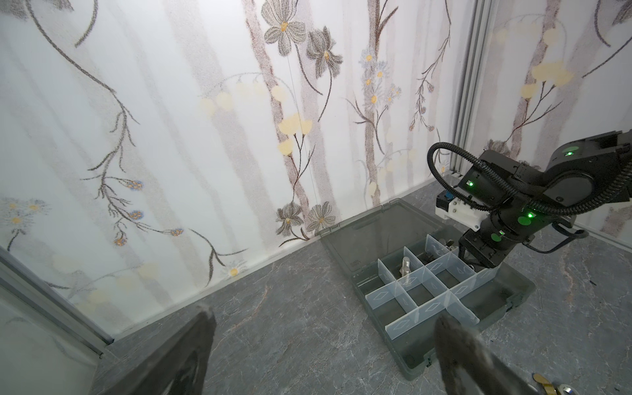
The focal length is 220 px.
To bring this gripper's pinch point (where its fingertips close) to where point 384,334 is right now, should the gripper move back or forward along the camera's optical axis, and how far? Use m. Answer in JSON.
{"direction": "forward", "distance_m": 0.293}

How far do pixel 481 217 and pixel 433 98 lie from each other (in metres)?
0.482

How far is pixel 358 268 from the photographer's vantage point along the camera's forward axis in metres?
0.553

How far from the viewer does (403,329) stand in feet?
1.344

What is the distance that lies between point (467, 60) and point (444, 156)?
31.2 centimetres

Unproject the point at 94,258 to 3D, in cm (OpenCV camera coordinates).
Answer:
(-47.6, 12.4, 45.5)

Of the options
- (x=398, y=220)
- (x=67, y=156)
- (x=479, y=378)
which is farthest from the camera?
(x=398, y=220)

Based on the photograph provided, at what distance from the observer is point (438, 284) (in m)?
0.443

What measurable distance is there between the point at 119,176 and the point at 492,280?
0.795 metres

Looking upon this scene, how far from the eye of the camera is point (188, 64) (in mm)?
410

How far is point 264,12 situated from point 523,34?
68.7 centimetres

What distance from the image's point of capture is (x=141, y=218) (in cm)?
47.0

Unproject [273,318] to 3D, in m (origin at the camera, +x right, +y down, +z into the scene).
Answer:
(-0.112, 0.258, 0.490)

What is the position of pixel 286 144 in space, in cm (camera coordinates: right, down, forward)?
(-9.5, -11.9, 56.2)

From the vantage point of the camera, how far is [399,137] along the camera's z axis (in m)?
0.729

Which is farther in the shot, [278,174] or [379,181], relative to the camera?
[379,181]

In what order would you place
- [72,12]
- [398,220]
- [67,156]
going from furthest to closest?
[398,220]
[67,156]
[72,12]

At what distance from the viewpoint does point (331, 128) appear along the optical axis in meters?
0.604

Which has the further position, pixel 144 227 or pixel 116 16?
pixel 144 227

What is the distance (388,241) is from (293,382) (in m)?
0.372

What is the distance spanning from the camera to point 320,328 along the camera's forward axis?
0.458 m

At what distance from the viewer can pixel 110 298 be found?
1.634ft

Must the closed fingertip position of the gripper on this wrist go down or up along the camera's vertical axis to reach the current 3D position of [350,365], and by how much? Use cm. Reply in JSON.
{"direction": "down", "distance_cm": 23.8}

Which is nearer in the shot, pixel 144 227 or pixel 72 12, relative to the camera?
pixel 72 12

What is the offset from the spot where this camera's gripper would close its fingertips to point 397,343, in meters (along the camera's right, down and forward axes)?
(0.139, 0.209, 0.314)

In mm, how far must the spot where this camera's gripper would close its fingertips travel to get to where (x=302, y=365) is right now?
401

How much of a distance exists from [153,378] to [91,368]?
703 mm
